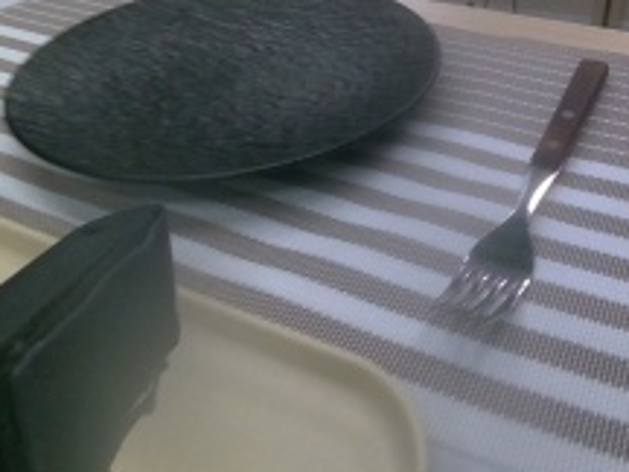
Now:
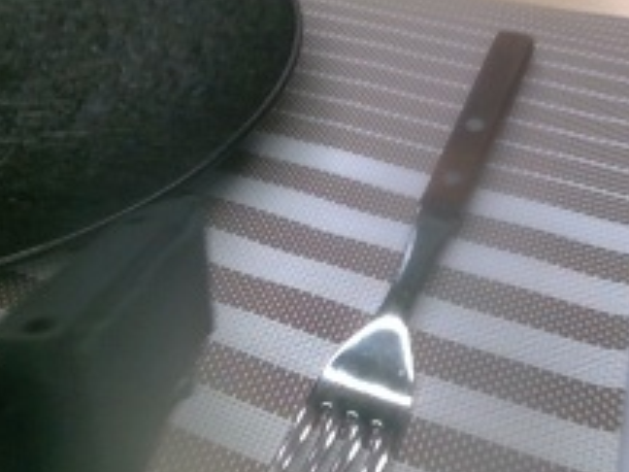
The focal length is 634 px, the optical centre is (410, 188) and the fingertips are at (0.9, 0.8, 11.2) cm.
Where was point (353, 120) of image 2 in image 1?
[475, 114]
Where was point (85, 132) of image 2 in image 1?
[287, 111]
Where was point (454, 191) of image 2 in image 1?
[556, 152]
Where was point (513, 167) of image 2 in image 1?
[596, 145]
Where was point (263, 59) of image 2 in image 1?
[412, 69]
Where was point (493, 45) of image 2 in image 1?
[577, 68]
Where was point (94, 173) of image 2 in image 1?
[298, 133]
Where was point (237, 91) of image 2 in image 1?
[396, 87]
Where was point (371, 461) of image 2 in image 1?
[511, 292]
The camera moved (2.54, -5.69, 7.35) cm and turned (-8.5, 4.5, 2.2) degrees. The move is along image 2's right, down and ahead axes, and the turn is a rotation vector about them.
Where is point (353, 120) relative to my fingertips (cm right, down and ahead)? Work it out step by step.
In image 1: (475, 114)
Lens distortion: small
With the camera's turn undone = (475, 114) rotated by (8.5, -4.5, -2.2) degrees = (421, 15)
Parallax in y = 15 - 120 = -105 px
Pixels from centre = 15 - 188 = -173 px
Depth = (focal length · move down - pixels from centre · move ahead) / parallax = (634 · (-5.69) - (-173) · 7.35) / (-105) = (-3607.46 - (-1271.55)) / (-105) = -2335.91 / (-105) = 22.2 cm
Right of the camera = (x - centre x) · depth / focal length = (353 - 410) · 22.2 / 634 = -2.0 cm
Down from the camera = (y - centre y) · depth / focal length = (120 - 188) · 22.2 / 634 = -2.4 cm
From the fingertips = (right, down, depth) - fingertips = (-2.0, -2.4, 22.2) - (0.9, 0.8, 11.2) = (-2.9, -3.2, 11.0) cm
Between the fingers? no
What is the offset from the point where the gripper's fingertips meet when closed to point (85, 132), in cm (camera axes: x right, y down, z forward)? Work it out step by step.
In image 1: (287, 111)
Lens distortion: small
With the camera's turn undone = (287, 111) rotated by (8.5, -4.5, -2.2) degrees = (225, 17)
Parallax in x = 225 - 85 = 140 px
Pixels from centre = 225 - 410 = -185 px
Depth = (focal length · move right - pixels from centre · move ahead) / parallax = (634 · 2.54 - (-185) · 7.35) / 140 = (1610.36 - (-1359.75)) / 140 = 2970.11 / 140 = 21.2 cm
Right of the camera = (x - centre x) · depth / focal length = (85 - 410) · 21.2 / 634 = -10.9 cm
Down from the camera = (y - centre y) · depth / focal length = (132 - 188) · 21.2 / 634 = -1.9 cm
From the fingertips = (right, down, depth) - fingertips = (-10.9, -1.9, 21.2) - (0.9, 0.8, 11.2) = (-11.8, -2.7, 10.0) cm
Between the fingers? no
